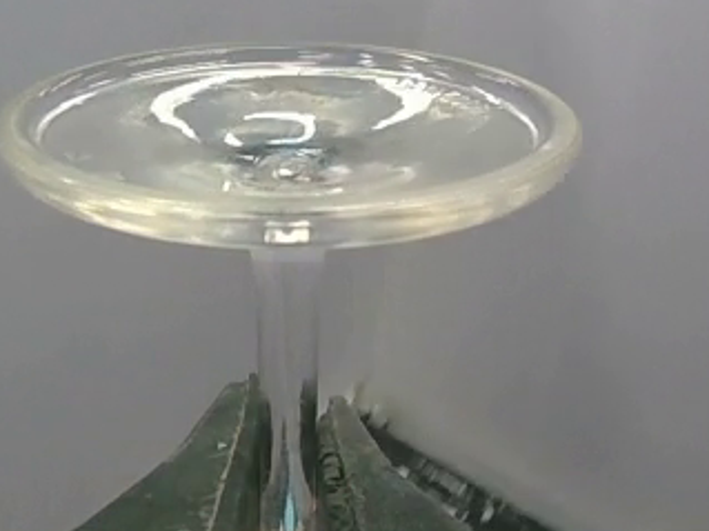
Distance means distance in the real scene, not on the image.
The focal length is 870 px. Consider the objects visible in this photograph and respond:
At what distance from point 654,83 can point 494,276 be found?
11.29 inches

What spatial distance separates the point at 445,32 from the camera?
3.058ft

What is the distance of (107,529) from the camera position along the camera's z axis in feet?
0.28

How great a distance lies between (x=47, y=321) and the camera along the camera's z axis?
2.372 feet

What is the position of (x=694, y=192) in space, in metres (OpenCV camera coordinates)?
(0.307, -0.066, 0.812)

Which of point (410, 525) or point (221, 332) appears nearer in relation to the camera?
point (410, 525)

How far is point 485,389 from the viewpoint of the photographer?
1.06 meters

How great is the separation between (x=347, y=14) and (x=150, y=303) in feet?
1.15

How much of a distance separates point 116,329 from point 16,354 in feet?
0.34

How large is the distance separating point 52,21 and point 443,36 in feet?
1.46

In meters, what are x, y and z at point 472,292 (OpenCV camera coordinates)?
(0.137, 0.032, 1.032)

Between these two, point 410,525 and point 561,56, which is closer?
point 410,525

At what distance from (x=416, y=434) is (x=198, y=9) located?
625 mm

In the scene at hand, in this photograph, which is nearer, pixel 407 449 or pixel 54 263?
pixel 54 263

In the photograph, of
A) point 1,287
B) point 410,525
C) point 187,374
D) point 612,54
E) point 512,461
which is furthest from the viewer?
point 512,461

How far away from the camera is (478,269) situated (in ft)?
3.33

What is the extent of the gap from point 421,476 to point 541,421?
6.22 inches

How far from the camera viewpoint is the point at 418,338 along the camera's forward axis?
1.12m

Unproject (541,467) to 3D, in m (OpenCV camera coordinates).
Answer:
(0.221, 0.241, 1.040)

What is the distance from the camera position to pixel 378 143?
0.11 meters

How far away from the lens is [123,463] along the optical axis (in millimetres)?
861

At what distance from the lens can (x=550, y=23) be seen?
2.783 ft

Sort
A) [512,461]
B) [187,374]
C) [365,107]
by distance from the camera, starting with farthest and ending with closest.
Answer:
[512,461] > [187,374] > [365,107]
